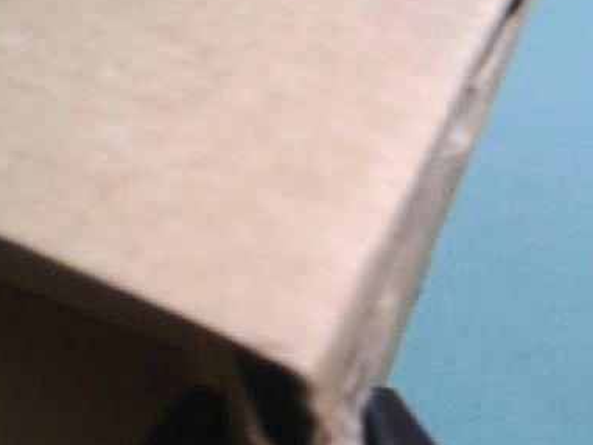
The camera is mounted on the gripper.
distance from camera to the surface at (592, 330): 29.6 cm.
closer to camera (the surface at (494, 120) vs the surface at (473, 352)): The surface at (473, 352).
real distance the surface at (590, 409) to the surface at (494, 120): 14.5 cm.
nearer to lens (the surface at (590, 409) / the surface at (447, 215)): The surface at (590, 409).
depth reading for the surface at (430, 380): 27.5 cm.
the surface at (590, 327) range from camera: 29.6 cm.
